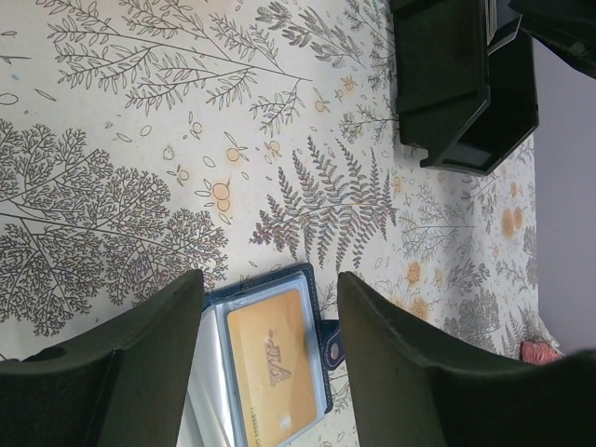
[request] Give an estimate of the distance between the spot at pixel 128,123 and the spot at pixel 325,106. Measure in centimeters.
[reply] 14.8 centimetres
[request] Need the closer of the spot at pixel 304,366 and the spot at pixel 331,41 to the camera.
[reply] the spot at pixel 304,366
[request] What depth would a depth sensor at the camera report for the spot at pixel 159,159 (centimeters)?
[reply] 20.3 centimetres
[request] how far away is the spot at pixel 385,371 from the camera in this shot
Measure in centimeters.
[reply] 8.8 centimetres
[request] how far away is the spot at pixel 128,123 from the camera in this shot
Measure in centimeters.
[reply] 19.2 centimetres
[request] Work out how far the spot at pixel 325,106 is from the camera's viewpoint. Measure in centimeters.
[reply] 29.3 centimetres
